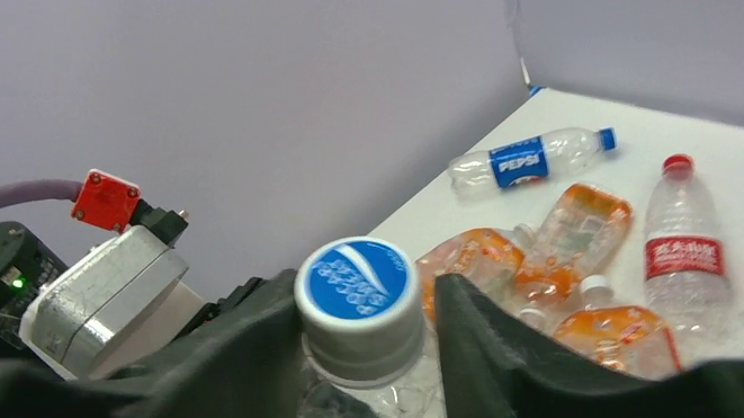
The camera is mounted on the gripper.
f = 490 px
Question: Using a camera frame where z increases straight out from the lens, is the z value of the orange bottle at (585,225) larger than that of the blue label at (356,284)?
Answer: yes

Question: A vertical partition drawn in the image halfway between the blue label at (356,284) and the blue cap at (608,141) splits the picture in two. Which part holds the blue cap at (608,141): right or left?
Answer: right

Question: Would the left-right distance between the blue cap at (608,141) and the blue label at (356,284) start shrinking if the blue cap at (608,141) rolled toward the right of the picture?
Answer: no

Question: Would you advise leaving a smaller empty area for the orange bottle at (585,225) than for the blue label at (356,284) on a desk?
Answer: no

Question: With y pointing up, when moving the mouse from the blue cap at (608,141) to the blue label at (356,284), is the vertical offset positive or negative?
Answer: negative

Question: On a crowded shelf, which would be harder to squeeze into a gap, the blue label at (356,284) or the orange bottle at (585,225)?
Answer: the orange bottle

